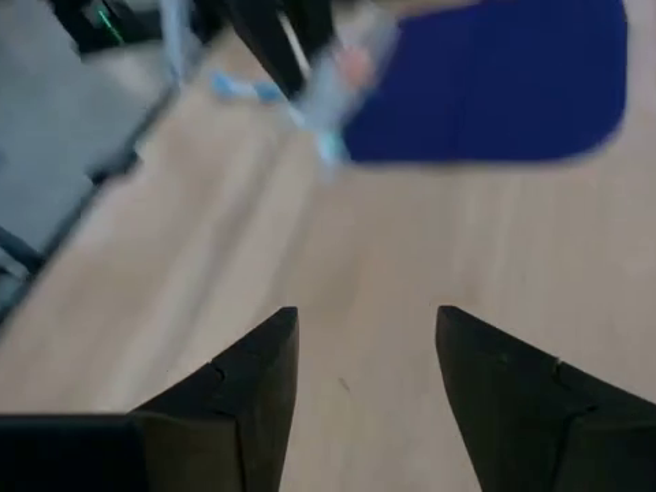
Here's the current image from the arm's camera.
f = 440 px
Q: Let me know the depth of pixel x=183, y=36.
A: 481 millimeters
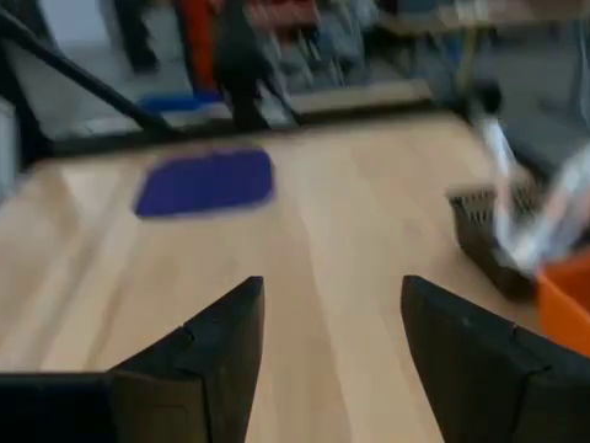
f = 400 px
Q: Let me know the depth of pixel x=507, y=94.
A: 3372 millimeters
